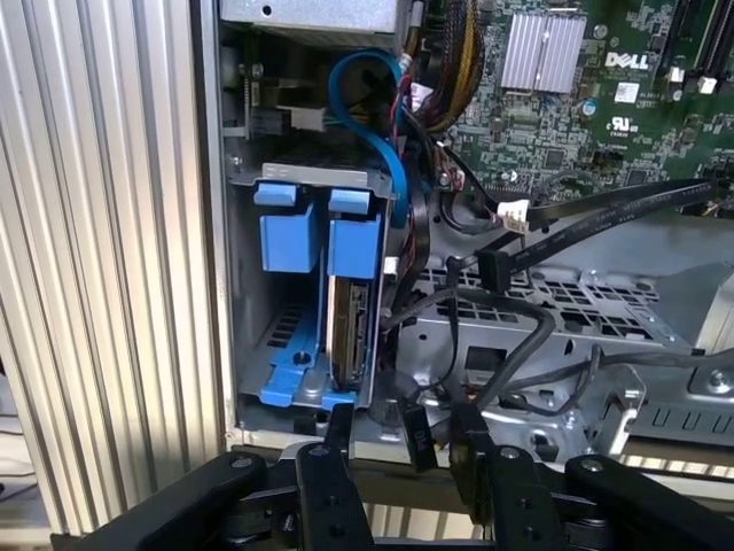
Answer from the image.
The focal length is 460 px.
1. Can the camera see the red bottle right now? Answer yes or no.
No.
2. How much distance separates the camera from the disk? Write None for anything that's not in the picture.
Around 8.8 in.
